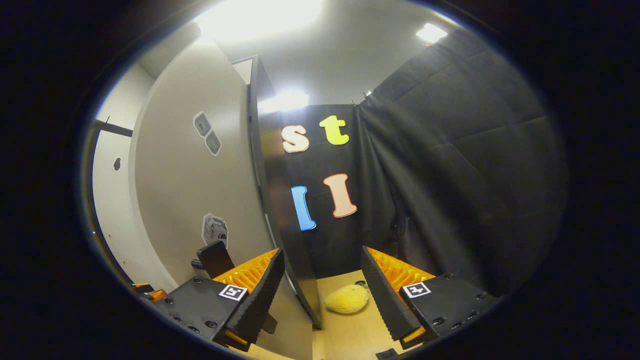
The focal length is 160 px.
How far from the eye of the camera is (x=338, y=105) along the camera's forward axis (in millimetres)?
1248

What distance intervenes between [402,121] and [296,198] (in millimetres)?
809

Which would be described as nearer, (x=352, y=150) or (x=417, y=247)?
(x=417, y=247)

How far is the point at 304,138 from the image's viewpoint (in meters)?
1.036

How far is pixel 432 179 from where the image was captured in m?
0.643

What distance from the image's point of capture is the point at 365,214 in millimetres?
1072

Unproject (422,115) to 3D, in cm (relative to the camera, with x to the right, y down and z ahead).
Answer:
(52.1, -39.4, 61.8)

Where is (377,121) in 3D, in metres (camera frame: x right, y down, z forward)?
(0.417, -0.517, 1.034)

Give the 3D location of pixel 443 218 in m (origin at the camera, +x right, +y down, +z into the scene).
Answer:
(0.587, 0.188, 0.579)

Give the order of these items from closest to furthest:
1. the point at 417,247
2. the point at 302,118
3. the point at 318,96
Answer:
the point at 417,247 < the point at 302,118 < the point at 318,96

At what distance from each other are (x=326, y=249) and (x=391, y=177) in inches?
26.55

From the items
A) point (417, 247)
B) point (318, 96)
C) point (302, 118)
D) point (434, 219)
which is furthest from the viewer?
point (318, 96)

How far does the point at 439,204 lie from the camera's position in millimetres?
609

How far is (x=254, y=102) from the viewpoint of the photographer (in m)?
0.284

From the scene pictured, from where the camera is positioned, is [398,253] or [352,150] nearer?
[398,253]

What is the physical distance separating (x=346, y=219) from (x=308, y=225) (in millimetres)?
277

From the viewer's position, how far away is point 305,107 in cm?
111.5

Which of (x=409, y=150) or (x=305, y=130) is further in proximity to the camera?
(x=305, y=130)

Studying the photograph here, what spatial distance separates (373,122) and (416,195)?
69.0 cm

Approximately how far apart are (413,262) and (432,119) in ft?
2.982

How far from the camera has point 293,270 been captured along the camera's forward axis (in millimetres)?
297

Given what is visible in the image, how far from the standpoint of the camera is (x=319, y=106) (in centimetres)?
116.9

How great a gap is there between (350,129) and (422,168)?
2.309ft
